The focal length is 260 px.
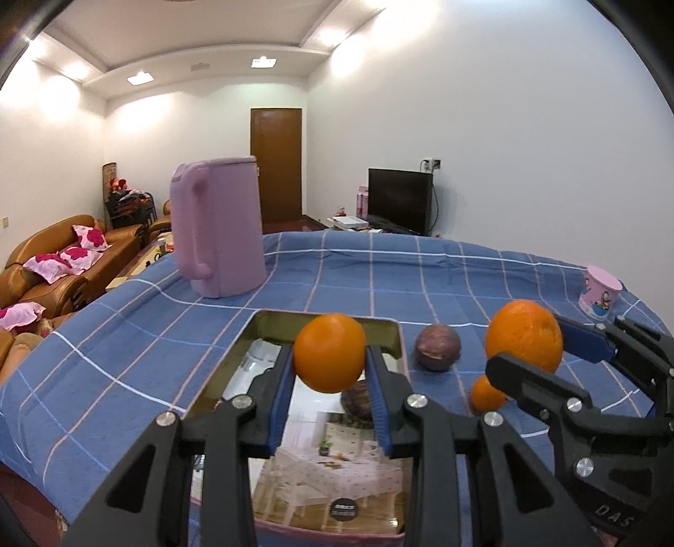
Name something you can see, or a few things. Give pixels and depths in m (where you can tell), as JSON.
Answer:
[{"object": "purple passion fruit", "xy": [437, 347], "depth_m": 0.227}, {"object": "open metal tin", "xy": [229, 366], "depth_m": 0.208}, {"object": "pink kettle", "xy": [216, 227], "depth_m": 0.341}, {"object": "dark round fruit", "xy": [356, 398], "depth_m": 0.186}, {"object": "pink cup", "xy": [598, 293]}]

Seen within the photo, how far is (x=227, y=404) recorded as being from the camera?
75 millimetres

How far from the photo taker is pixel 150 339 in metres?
0.27

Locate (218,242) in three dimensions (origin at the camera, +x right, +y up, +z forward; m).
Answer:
(-0.163, 0.067, 0.350)

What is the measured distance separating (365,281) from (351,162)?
2.64m

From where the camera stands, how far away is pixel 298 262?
0.48 meters

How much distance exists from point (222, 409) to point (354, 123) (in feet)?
9.89

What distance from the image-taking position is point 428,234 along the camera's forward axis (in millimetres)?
1647

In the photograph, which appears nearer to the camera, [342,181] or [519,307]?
[519,307]

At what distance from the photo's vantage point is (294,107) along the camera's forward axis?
359.3 centimetres

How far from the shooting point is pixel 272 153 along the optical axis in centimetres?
381.0

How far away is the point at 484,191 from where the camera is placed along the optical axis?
4.056 feet

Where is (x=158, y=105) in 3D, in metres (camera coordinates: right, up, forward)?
(-2.760, 2.933, 2.654)

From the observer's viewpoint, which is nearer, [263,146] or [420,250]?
[420,250]

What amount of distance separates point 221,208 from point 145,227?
3.45m

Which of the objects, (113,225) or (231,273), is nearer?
(231,273)

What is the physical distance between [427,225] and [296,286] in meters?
1.46

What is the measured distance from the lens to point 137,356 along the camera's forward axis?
0.23 m
